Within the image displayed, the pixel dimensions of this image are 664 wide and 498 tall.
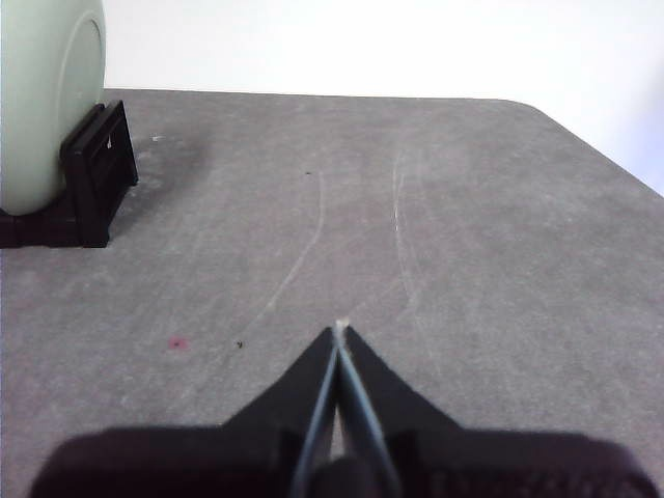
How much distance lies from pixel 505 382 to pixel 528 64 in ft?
1.97

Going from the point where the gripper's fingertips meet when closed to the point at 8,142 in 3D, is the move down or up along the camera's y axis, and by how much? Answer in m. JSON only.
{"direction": "up", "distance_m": 0.089}

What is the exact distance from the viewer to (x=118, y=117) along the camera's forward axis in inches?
16.01

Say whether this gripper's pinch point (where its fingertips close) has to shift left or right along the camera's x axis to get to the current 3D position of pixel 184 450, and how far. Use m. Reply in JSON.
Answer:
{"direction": "left", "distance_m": 0.018}

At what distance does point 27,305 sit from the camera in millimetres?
302

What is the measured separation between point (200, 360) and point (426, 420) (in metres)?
0.22

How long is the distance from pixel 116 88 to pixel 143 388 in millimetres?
582

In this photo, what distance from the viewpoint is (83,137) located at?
1.112ft

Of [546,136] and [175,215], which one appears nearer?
[175,215]

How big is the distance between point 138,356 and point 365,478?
8.80 inches

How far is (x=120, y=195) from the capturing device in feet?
1.36

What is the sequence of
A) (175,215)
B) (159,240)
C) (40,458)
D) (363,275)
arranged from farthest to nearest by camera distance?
(175,215), (159,240), (363,275), (40,458)

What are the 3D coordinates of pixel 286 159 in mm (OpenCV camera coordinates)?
(-60, -99, 523)

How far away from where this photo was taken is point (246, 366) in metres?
0.27

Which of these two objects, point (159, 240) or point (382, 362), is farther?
point (159, 240)

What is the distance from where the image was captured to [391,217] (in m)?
0.43

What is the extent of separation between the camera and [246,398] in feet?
0.83

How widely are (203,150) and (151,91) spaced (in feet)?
0.80

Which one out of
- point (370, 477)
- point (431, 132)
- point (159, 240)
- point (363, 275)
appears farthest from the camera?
point (431, 132)

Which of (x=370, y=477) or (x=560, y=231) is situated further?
(x=560, y=231)

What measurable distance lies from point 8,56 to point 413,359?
0.29 m

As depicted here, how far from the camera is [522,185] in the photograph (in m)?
0.50

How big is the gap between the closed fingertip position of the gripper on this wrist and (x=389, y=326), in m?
0.18

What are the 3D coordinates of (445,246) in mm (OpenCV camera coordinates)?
(89, -1, 393)

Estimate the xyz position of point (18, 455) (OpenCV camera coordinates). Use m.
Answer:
(-0.151, 0.098, 0.218)

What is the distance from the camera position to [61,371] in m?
0.26

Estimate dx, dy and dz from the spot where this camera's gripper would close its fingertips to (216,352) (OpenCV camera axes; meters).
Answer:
(-0.074, 0.037, 0.146)
